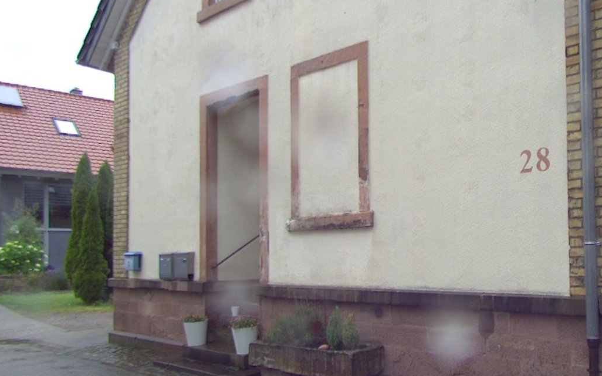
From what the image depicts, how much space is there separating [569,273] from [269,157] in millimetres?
4322

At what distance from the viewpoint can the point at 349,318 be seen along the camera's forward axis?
6.24 m

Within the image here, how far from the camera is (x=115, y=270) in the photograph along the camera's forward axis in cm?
1107

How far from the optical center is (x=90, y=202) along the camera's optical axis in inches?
721

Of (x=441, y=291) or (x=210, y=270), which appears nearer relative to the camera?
(x=441, y=291)

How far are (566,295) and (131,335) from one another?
26.1 feet

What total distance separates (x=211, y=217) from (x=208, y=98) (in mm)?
1723

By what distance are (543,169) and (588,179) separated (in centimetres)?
52

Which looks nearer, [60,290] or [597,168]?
[597,168]

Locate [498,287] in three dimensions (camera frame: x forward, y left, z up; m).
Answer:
(5.25, -1.86, -0.89)

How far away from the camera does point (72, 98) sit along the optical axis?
34436 millimetres

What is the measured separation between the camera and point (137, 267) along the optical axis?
10409 mm

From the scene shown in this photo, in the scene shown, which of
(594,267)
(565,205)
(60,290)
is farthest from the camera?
(60,290)

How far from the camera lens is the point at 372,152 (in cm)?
658

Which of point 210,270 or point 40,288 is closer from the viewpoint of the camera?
point 210,270

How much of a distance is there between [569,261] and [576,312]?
43 cm

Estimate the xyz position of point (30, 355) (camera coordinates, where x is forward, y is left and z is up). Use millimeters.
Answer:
(10062, 4372, -2665)

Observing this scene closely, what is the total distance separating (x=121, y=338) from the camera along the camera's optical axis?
10.7m

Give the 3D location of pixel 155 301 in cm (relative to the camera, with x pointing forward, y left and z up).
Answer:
(1002, 239, -184)

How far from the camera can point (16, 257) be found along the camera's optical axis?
2327 cm

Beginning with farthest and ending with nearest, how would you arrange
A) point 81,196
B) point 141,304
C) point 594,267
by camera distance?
point 81,196, point 141,304, point 594,267

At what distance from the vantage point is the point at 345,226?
22.4ft

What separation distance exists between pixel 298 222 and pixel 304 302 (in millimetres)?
967
